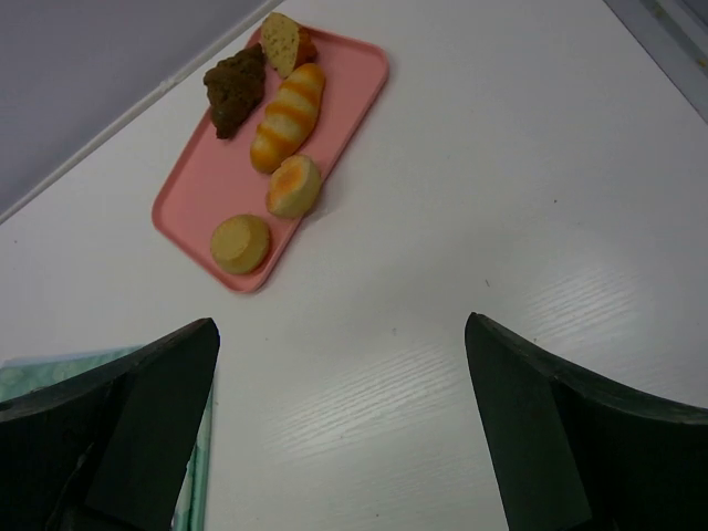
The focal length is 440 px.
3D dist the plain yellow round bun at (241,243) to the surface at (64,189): 43.8 centimeters
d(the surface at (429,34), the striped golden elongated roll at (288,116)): 17.0 centimeters
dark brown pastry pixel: (232,89)
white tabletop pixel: (498,166)
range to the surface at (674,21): 35.7 centimeters
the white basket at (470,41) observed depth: can't see any white basket
